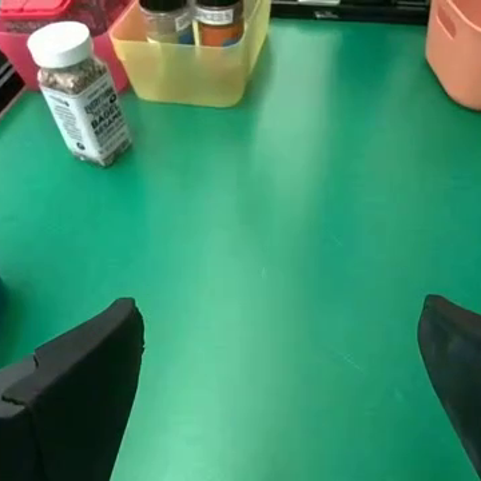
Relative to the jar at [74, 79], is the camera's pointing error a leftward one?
no
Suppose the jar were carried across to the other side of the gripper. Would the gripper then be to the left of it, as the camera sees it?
yes
